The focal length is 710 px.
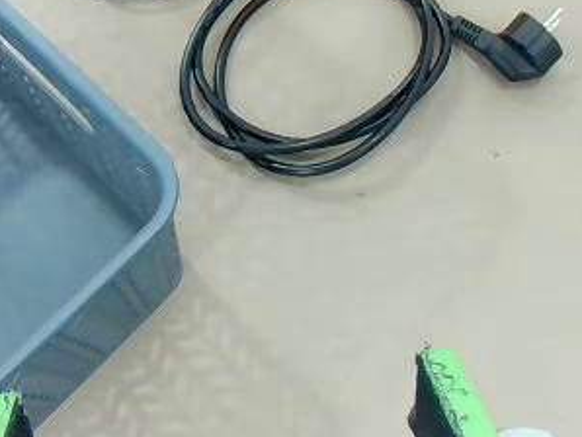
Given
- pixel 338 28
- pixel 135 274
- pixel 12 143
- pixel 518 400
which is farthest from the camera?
pixel 338 28

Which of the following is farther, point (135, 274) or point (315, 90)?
point (315, 90)

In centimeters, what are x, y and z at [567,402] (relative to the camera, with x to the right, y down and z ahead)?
(15.7, 10.5, 37.1)

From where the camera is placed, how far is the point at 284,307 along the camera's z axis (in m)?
0.382

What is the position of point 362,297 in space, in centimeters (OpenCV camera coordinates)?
(3.9, 4.3, 38.5)

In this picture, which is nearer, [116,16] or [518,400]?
[518,400]

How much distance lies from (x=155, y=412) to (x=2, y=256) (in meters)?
0.126

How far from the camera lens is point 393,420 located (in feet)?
1.203

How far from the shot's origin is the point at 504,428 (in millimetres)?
367

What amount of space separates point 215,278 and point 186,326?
0.102ft

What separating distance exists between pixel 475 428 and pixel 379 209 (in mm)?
295

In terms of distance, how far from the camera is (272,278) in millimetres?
386

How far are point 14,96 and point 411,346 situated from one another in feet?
0.911

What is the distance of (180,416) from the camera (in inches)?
14.31

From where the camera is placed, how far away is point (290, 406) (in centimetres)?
36.7

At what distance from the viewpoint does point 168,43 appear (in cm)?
42.4

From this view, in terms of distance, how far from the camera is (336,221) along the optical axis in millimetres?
396

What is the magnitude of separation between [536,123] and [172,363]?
0.845 feet

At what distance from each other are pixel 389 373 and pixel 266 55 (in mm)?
201

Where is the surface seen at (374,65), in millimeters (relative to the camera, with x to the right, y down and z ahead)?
(52, -93, 424)

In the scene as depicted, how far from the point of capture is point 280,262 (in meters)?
0.388

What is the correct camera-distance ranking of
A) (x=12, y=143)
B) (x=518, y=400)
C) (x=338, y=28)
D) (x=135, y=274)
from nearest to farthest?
(x=135, y=274)
(x=518, y=400)
(x=12, y=143)
(x=338, y=28)

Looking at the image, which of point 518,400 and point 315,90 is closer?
point 518,400
